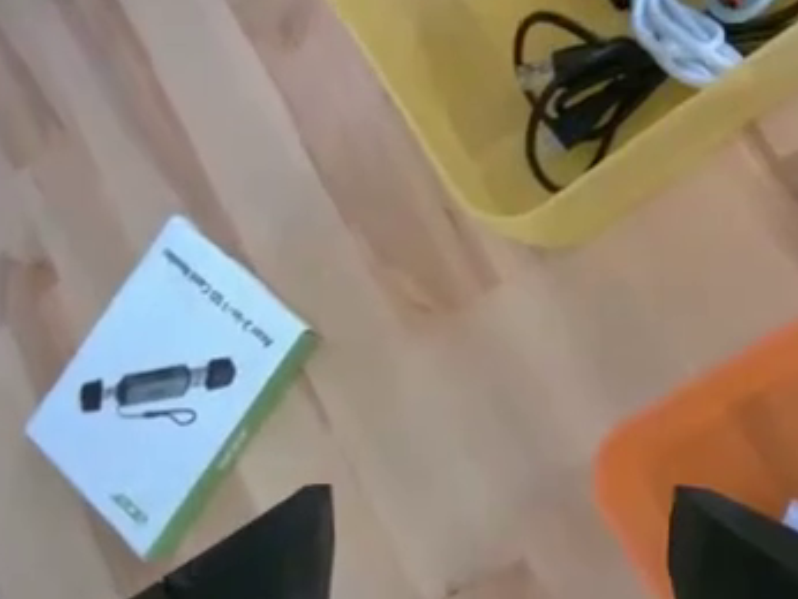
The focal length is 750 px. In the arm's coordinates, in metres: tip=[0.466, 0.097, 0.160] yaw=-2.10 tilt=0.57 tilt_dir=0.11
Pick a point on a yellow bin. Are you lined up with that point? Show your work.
Yellow bin: pixel (434, 31)
Where the gripper would land: (641, 495)
Error right in the picture ≈ -0.077 m
Error up in the picture ≈ 0.185 m
Picture right, in the arm's axes = (cos(yaw), sin(yaw)) = (cos(-2.10), sin(-2.10)) = (-0.505, -0.863)
Picture up, in the arm's axes = (-sin(yaw), cos(yaw)) = (0.863, -0.505)
Move = error right × picture right + error up × picture up = -0.077 × (-0.505, -0.863) + 0.185 × (0.863, -0.505) = (0.199, -0.027) m
Target = tip + move = (0.466, 0.097) + (0.199, -0.027) = (0.665, 0.070) m
Distance to move = √(0.199² + (-0.027)²) = 0.201 m
Lined up (within 0.02 m)? 0.201 ≥ 0.02, so no
